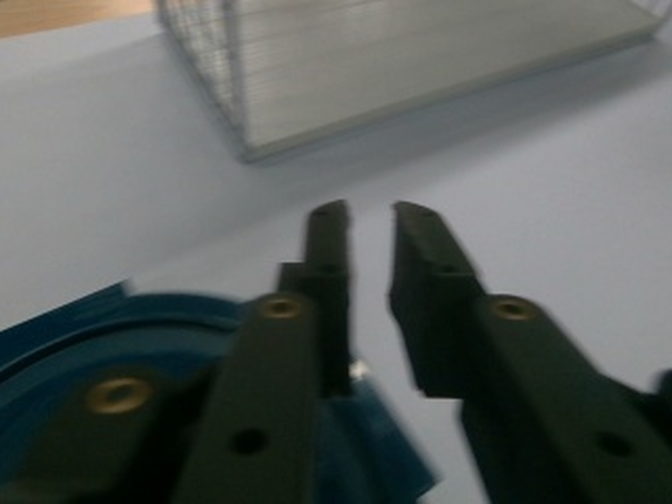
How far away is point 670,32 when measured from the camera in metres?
0.418

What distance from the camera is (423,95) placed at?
0.309 meters

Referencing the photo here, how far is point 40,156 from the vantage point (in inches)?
10.42

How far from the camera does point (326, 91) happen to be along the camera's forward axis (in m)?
0.300

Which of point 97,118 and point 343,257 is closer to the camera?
point 343,257

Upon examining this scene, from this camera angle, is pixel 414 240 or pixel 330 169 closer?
pixel 414 240

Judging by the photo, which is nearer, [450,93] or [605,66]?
[450,93]

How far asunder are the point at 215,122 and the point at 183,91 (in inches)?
1.52

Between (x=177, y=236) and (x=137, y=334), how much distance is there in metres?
0.119

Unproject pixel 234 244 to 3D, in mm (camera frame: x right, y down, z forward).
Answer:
(-54, -4, 242)

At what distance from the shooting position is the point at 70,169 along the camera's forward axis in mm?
261

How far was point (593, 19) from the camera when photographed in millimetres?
389

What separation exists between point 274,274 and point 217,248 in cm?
3.4

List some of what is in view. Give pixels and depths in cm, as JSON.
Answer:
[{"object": "blue lid", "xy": [53, 387], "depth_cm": 11.3}]

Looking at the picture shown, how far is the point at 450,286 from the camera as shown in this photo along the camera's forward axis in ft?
0.275

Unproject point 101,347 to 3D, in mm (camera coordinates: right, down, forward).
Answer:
(-64, 26, 125)

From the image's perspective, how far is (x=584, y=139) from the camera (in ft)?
1.047

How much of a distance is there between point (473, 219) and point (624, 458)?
227 millimetres
